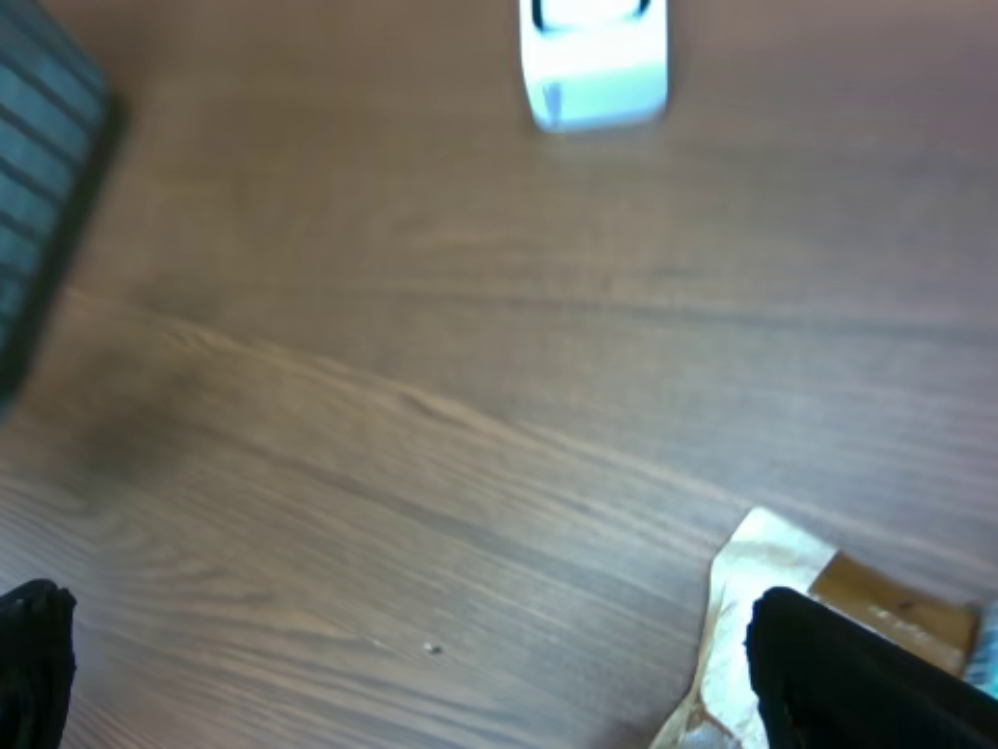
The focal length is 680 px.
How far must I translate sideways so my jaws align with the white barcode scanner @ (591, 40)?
right 4 inches

